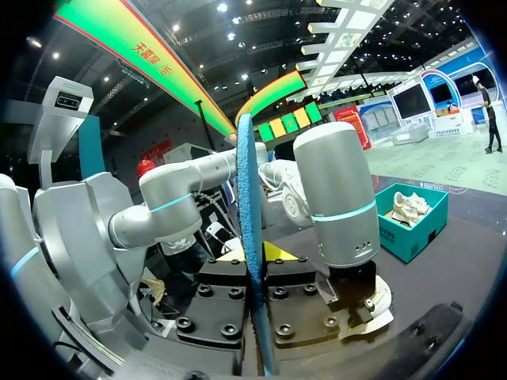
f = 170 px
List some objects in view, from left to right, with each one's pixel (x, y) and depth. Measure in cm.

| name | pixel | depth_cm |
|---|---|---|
| red sign board | [154, 154] | 646.7 |
| red sign board | [350, 115] | 653.9 |

